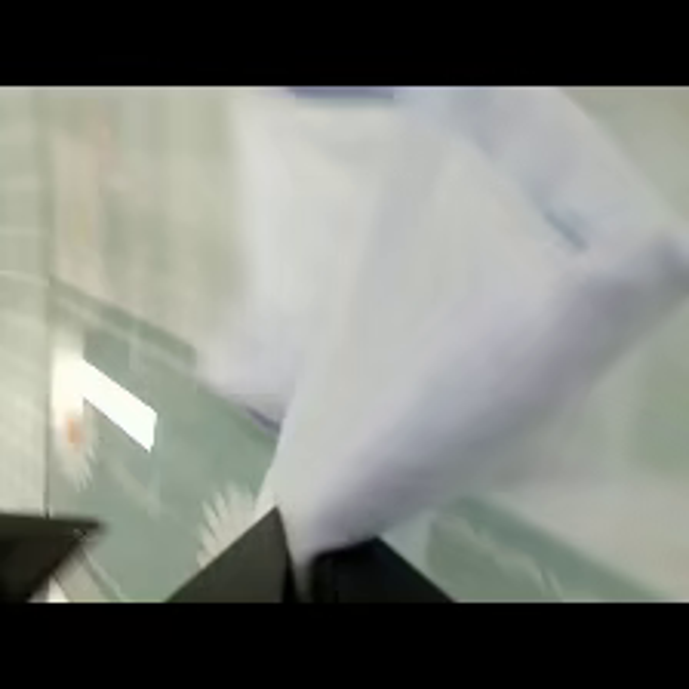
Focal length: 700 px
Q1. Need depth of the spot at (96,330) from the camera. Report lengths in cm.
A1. 67.2 centimetres

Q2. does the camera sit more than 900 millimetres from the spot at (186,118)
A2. no

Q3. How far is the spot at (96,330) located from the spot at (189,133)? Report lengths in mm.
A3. 243 millimetres

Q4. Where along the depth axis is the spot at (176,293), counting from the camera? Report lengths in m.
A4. 0.537 metres

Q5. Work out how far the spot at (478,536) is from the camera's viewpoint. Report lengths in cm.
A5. 31.8 centimetres

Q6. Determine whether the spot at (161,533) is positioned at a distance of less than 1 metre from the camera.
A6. yes

